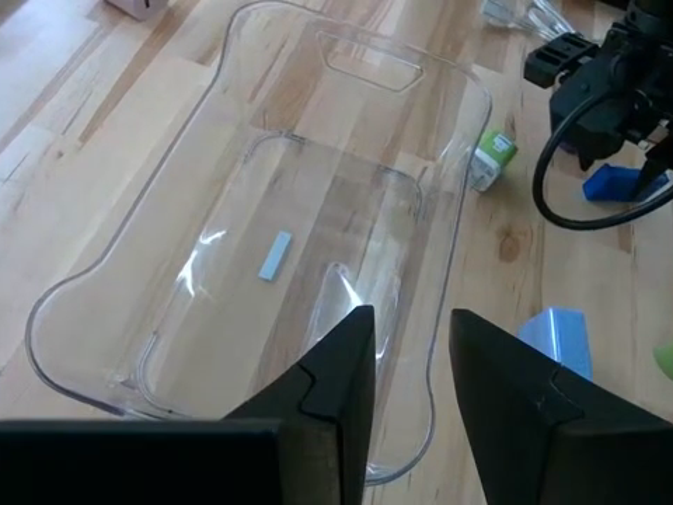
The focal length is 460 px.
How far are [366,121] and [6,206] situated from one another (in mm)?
274

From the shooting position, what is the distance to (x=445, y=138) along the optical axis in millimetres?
407

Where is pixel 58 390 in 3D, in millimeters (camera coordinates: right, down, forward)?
(-160, 80, 273)

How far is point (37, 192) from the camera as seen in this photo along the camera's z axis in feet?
1.072

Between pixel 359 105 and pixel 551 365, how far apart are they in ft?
1.211

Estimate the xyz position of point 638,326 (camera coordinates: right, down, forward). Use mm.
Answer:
(242, 59, 343)

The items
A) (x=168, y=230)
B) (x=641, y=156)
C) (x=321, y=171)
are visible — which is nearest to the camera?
(x=168, y=230)

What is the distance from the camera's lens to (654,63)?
0.861 feet

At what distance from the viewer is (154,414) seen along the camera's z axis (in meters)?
0.273

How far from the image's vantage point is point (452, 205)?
0.372 m

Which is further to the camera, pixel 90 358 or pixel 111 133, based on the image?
pixel 111 133

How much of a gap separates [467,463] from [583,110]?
0.773ft

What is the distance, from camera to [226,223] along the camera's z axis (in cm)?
33.6

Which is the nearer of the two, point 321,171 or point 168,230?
point 168,230

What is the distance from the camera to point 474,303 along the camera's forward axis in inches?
13.13

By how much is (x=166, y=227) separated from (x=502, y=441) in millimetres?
299

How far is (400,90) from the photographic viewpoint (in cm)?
42.6

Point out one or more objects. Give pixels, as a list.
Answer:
- clear bin [201,167]
